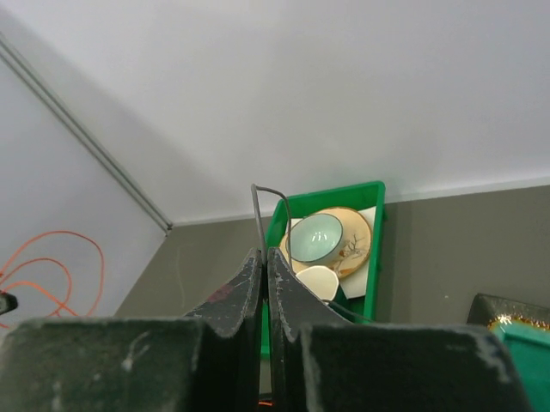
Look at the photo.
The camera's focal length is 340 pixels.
Of the surface at <86, 202> and the surface at <288, 114>, which lies nearer to the camera?
The surface at <288, 114>
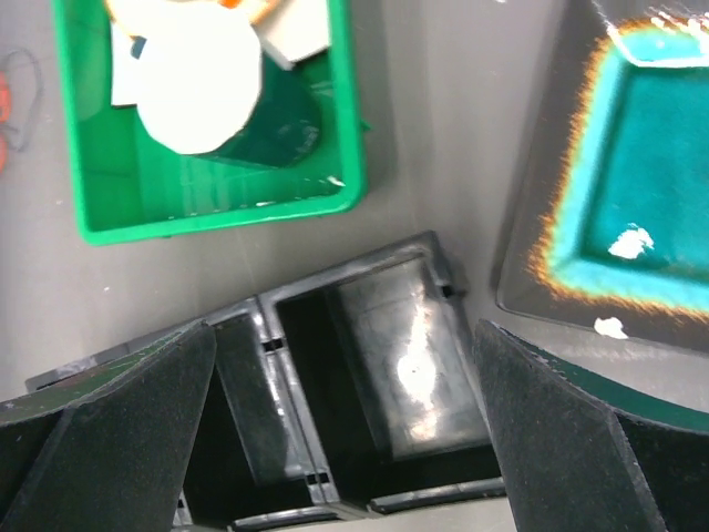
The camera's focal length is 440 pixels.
Of the surface at <520, 327> and the surface at <180, 95>, which lies nearer to the camera?
The surface at <180, 95>
